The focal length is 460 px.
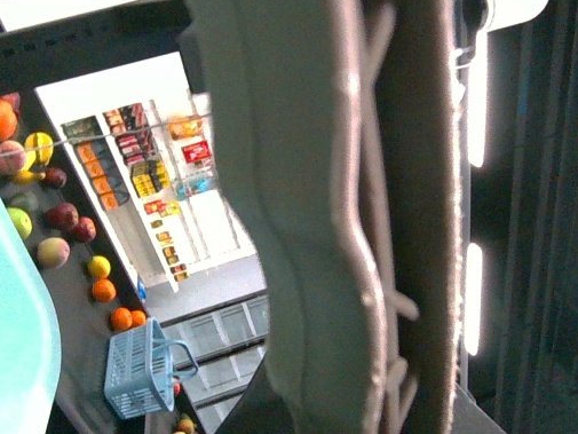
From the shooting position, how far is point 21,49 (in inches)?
21.29

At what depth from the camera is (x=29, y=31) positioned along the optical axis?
0.537 metres

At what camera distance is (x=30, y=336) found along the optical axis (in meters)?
0.225

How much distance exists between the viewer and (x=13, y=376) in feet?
0.720

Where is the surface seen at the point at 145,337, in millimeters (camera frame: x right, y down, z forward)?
(-460, 386, 1481)

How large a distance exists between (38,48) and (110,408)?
1.142 metres

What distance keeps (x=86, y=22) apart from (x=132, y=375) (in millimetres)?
1101

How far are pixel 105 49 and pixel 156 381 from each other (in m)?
1.087

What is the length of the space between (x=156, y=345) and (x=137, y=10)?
1.193 metres

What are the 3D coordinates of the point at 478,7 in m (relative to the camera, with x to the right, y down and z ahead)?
(0.276, -0.304, 0.646)

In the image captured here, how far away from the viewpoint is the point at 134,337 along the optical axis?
4.914 feet

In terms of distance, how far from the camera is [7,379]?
0.219 m

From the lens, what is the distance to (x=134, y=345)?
1.467 m

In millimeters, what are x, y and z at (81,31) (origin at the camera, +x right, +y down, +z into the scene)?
(-252, -226, 547)

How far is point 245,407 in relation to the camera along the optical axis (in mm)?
68

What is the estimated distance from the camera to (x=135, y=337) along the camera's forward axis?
1.498 meters
